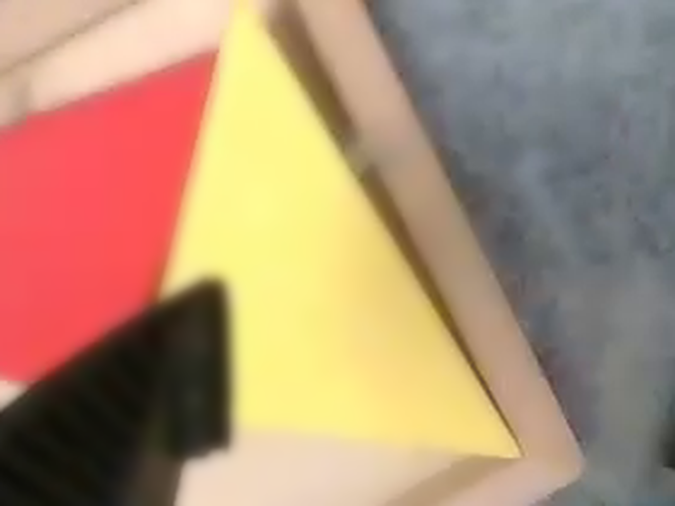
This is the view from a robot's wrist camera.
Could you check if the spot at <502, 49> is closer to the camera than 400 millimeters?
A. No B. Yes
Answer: B
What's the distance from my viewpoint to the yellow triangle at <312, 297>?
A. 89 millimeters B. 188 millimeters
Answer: B
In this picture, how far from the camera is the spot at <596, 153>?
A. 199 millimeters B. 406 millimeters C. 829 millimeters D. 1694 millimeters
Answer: A
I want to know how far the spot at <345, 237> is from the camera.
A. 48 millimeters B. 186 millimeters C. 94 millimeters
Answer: B
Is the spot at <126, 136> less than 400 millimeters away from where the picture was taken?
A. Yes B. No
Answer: A
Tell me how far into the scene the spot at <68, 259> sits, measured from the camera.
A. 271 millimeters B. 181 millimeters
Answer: B
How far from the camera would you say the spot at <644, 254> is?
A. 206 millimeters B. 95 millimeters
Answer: A
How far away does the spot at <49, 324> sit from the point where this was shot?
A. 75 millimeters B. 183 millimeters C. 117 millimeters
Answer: B
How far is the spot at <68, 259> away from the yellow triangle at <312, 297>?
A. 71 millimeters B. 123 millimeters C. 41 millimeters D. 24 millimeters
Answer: C
